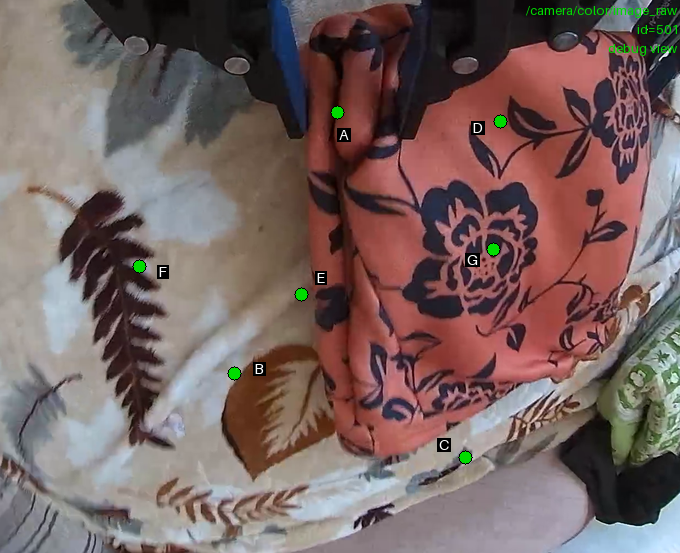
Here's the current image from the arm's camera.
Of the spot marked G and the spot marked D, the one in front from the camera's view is the spot marked D.
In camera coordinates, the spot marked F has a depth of 162 mm.
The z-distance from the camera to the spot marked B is 215 mm.
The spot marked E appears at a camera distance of 190 mm.
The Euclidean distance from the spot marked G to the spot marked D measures 57 mm.
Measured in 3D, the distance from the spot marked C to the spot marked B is 295 mm.
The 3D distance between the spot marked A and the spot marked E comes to 107 mm.
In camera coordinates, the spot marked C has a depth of 346 mm.
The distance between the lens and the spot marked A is 109 mm.
